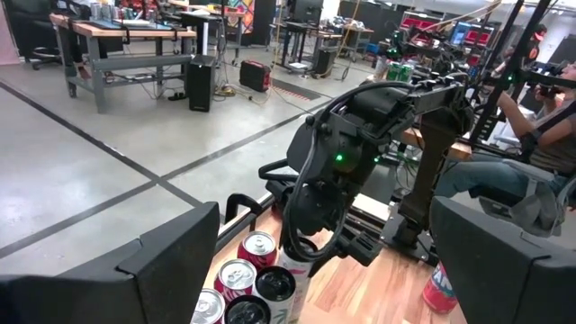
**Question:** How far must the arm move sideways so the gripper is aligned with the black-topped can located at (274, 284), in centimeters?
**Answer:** Left by 3.0 cm.

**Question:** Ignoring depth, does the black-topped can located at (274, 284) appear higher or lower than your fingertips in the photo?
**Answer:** Lower.

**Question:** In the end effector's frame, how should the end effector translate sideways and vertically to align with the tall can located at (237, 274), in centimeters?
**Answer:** Left by 8.7 cm, then down by 23.7 cm.

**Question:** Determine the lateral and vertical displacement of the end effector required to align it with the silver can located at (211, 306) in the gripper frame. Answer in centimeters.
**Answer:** Left by 11.1 cm, then down by 24.1 cm.

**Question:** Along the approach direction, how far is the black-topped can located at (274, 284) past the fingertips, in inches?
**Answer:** 8.0 in.

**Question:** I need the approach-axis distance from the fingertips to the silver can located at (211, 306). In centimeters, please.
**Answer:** 18.9 cm.

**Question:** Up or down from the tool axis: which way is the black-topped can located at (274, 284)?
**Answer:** Down.

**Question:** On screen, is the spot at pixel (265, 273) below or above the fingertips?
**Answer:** Below.

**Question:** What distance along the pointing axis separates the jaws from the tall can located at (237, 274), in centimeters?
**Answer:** 24.4 cm.

